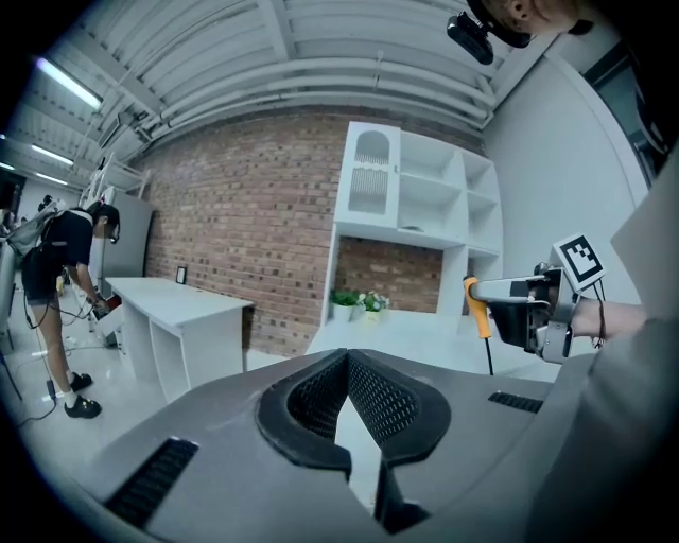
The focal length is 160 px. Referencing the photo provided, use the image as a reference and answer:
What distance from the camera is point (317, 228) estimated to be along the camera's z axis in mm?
1057

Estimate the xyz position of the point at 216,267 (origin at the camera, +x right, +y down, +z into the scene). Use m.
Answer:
(-0.982, -0.020, 1.067)

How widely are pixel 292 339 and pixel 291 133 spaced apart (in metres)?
1.653

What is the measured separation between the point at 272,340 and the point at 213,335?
17.36 inches

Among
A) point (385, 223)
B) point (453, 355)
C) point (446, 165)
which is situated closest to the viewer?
point (453, 355)

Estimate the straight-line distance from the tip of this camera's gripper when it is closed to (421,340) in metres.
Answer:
0.704

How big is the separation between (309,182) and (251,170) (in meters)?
0.524

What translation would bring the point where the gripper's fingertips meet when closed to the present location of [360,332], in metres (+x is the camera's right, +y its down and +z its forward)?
(0.073, 0.237, 0.607)

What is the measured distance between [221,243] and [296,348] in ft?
3.232

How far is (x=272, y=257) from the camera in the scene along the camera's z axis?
105.9 cm

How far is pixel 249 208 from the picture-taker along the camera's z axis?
3.504 feet

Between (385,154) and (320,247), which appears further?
(320,247)

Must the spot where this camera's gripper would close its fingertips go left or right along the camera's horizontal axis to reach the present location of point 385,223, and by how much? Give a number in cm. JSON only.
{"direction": "right", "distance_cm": 19.4}

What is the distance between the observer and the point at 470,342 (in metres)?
0.636

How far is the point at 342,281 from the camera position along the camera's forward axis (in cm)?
104.7

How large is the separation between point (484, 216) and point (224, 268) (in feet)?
6.236

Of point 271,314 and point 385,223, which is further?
point 271,314

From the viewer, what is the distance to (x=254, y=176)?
1.072 meters

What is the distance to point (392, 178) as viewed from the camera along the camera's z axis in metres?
0.727

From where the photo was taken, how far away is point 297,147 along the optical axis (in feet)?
3.510

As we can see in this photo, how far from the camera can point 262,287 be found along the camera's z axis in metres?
1.057

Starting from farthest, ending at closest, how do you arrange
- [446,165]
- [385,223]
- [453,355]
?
[446,165]
[385,223]
[453,355]

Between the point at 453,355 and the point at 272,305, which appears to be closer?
the point at 453,355

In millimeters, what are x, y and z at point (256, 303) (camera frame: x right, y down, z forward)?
(-619, 241, 1056)

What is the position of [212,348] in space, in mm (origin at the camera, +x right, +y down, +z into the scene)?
(-689, 415, 664)

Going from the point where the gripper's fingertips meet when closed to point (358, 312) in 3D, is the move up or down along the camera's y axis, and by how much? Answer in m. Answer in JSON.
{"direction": "down", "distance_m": 0.193}

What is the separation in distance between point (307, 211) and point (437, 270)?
1.001 metres
